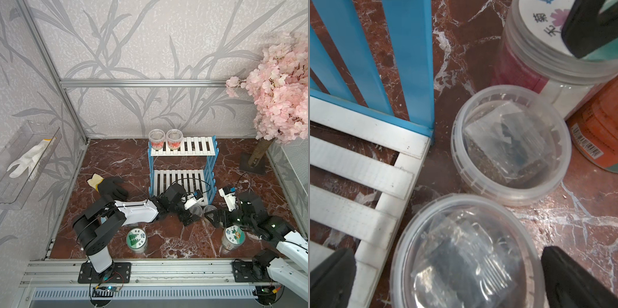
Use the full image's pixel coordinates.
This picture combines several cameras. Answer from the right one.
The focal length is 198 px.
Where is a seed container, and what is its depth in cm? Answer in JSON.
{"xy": [467, 263], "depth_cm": 9.3}
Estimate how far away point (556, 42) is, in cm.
11.5
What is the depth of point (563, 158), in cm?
11.1
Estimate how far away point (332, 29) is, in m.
0.103
